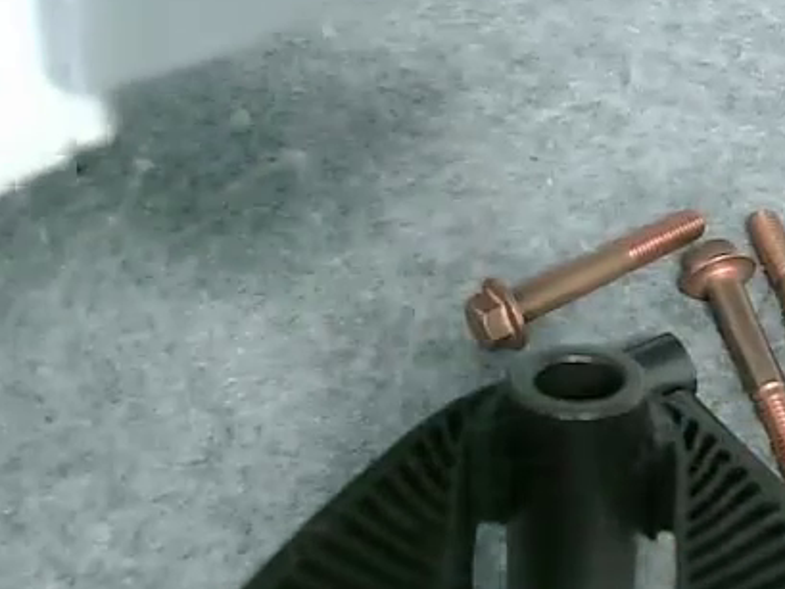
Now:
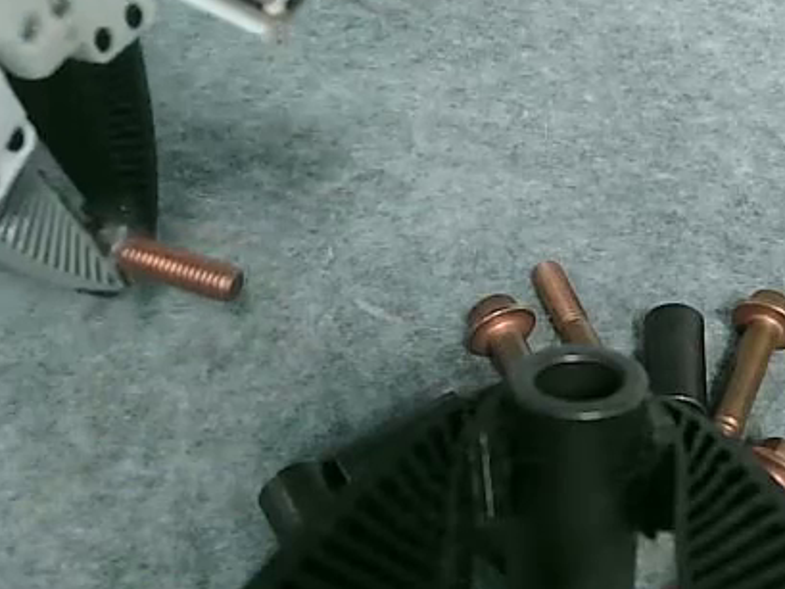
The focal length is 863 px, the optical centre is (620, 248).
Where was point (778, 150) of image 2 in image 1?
out of view
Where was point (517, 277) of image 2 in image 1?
[731, 223]
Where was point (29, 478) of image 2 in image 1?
[274, 365]
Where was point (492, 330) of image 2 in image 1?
[711, 275]
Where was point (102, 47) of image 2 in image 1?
moved
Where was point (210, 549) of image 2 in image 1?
hidden
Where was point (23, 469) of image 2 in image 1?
[269, 355]
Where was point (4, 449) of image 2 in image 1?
[252, 336]
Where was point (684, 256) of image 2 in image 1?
out of view
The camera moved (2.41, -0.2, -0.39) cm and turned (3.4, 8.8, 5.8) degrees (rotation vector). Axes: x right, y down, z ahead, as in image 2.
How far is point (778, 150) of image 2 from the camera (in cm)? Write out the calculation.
Same point in image 1: out of view, so can't triangulate
Depth ~ 31.9 cm
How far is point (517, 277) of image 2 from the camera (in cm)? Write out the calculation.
Same point in image 1: (731, 223)
Lens distortion: small
Without the rotation = (731, 223) rotated by (-3.4, -8.8, -5.8) degrees = (598, 270)
Parallax in x = 598 - 517 = 81 px
Pixels from centre = 598 - 620 = -22 px
Depth = (focal length * move right - pixels from centre * move ahead) / parallax = (863 * 2.41 - (-22) * (-0.39)) / 81 = (2079.83 - 8.58) / 81 = 2071.25 / 81 = 25.6 cm
